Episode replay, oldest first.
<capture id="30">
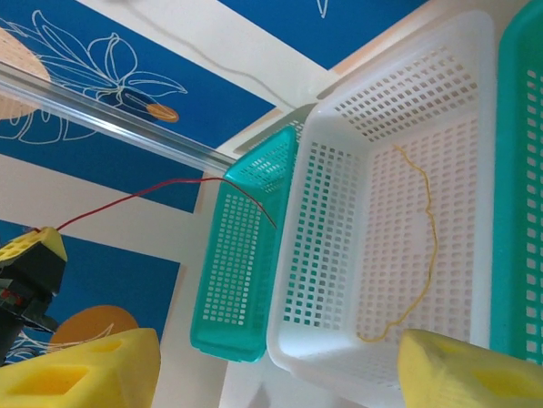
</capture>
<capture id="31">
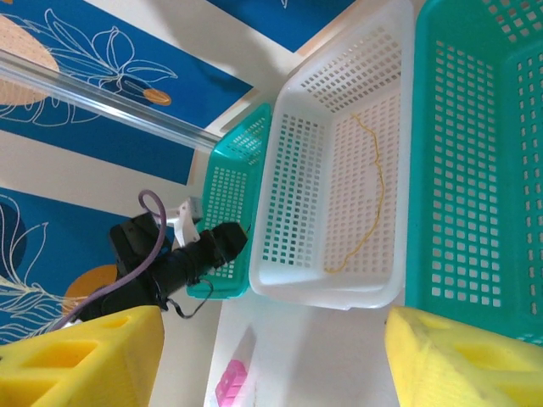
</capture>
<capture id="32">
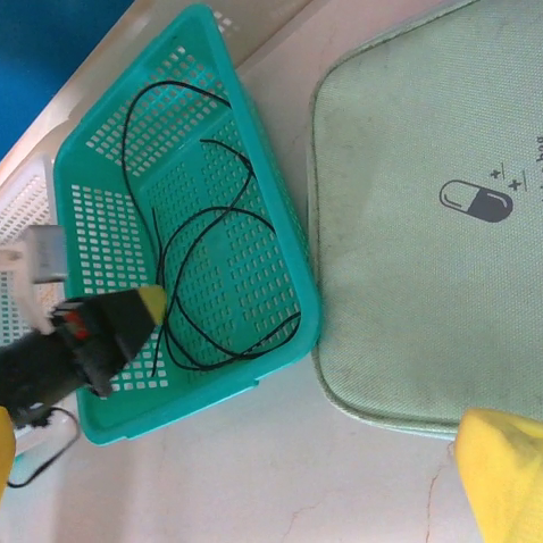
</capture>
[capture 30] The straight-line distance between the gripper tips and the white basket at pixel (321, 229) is 15.6 in.
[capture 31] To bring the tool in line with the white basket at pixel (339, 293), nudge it right.
